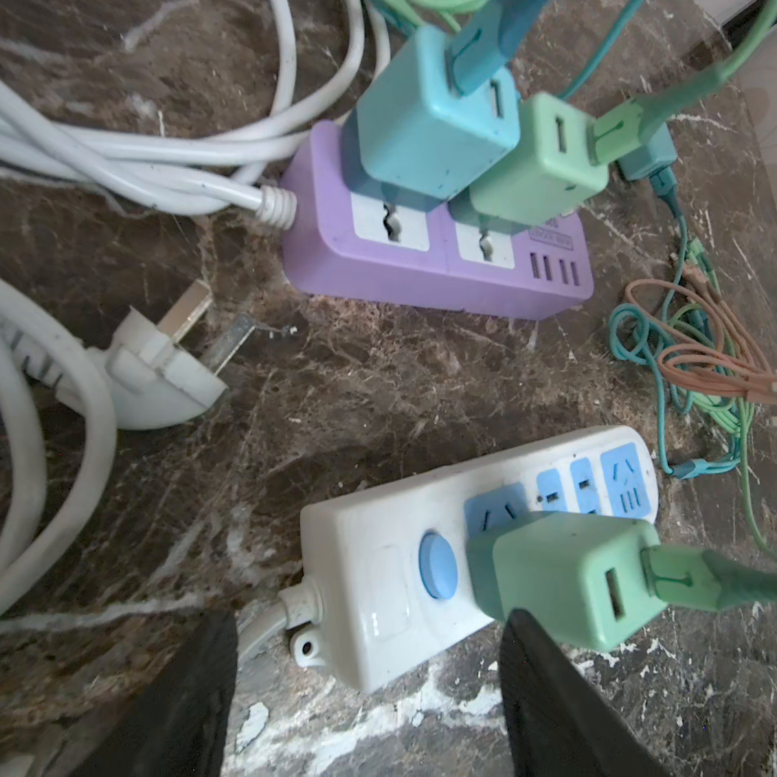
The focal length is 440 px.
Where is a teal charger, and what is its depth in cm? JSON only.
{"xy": [434, 136], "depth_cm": 12.6}
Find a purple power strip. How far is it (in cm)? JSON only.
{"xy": [335, 263], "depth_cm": 15.1}
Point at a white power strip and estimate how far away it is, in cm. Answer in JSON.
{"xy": [382, 624], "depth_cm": 13.0}
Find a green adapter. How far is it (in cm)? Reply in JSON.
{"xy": [547, 176], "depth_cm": 14.7}
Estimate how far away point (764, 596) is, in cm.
10.3
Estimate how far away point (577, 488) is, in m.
0.19
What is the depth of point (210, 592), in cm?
13.5
